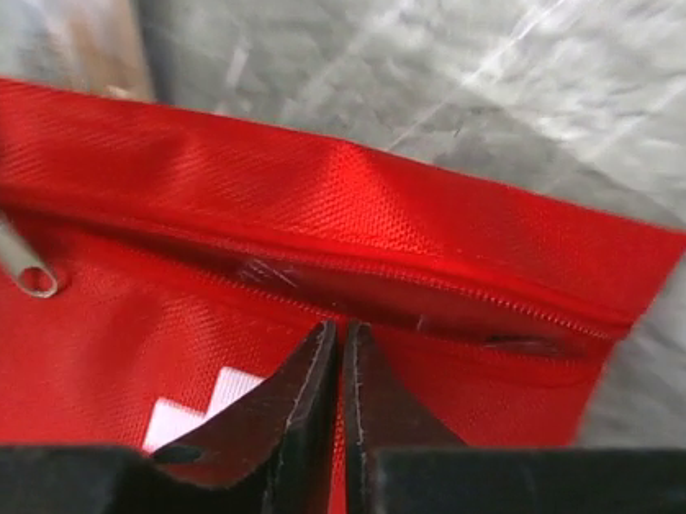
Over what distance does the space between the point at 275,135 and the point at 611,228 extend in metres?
0.076

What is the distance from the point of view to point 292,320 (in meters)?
0.154

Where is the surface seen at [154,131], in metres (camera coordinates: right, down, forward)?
(-0.037, -0.025, 0.129)

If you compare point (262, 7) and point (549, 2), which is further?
point (262, 7)

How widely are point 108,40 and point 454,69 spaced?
111 millimetres

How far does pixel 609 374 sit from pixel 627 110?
6.9cm

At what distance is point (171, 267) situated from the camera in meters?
0.153

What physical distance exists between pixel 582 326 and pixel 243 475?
0.098m

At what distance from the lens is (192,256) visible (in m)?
0.153

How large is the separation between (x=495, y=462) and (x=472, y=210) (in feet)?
0.346

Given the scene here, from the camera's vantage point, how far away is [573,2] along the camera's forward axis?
15.3cm

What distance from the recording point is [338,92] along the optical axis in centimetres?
18.9

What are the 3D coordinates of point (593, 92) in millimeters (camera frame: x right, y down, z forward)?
(61, -40, 155)

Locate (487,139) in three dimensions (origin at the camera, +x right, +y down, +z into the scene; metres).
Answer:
(0.038, -0.031, 0.171)

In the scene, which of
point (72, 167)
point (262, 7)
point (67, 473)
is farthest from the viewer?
point (262, 7)

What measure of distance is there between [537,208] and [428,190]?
2.5cm

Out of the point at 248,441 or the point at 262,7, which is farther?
the point at 262,7

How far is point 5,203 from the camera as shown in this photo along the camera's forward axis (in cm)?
13.8

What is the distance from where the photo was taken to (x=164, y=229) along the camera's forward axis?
0.446 ft

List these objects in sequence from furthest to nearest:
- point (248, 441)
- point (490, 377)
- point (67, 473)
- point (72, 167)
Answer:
point (490, 377) > point (72, 167) > point (248, 441) > point (67, 473)

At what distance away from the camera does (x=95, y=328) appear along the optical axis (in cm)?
16.0

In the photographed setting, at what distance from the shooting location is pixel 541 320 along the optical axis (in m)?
0.143

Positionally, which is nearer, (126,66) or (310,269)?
(310,269)
